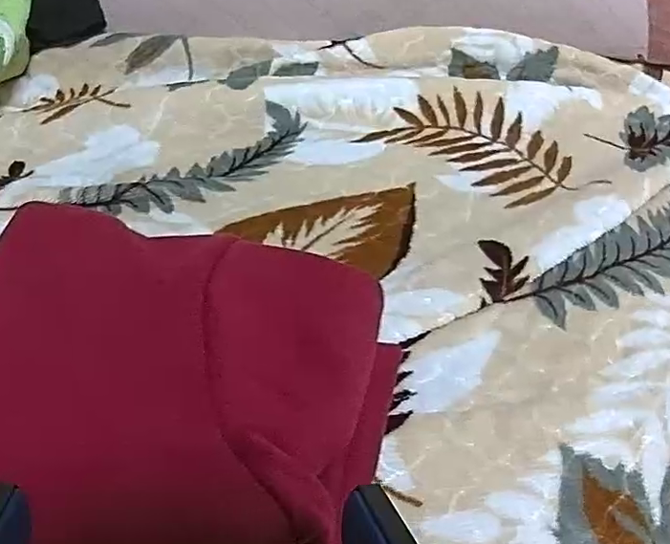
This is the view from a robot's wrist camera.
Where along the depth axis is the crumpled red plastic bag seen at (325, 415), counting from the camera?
This image doesn't seem to have a crumpled red plastic bag in it.

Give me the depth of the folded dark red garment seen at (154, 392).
About 207mm.

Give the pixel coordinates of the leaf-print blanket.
(602, 259)

